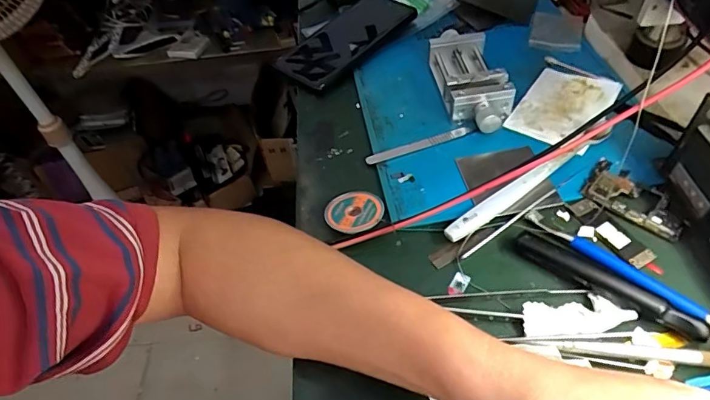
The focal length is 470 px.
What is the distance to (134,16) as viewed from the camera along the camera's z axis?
1.05m

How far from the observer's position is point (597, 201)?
1.196 ft

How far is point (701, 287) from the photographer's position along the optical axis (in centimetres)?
32.6

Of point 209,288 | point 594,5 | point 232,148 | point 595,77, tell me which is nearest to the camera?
point 209,288

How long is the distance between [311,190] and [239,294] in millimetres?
140

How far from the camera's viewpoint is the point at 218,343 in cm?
110.9

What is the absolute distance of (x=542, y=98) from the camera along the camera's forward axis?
0.44 meters

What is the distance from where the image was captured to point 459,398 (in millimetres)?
216

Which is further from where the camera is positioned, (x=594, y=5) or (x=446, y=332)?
(x=594, y=5)

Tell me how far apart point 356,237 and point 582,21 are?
0.37 m

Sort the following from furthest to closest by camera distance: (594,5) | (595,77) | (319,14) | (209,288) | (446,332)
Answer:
(319,14) > (594,5) > (595,77) > (209,288) > (446,332)

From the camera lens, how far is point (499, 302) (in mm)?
315

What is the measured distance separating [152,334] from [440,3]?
1.00 m

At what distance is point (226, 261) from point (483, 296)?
6.79 inches

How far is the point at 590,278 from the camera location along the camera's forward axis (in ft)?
1.03

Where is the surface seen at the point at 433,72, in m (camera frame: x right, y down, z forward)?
(0.081, -0.131, 0.481)

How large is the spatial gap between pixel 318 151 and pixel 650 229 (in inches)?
10.67

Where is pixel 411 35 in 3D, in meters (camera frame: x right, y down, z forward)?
(0.063, -0.183, 0.522)

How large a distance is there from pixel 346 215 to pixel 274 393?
0.79m

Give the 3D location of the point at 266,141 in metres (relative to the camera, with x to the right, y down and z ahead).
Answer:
(-0.241, -0.157, 1.270)

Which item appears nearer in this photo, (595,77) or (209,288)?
(209,288)

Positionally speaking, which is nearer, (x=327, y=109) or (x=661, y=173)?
(x=661, y=173)

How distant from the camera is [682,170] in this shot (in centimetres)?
33.1
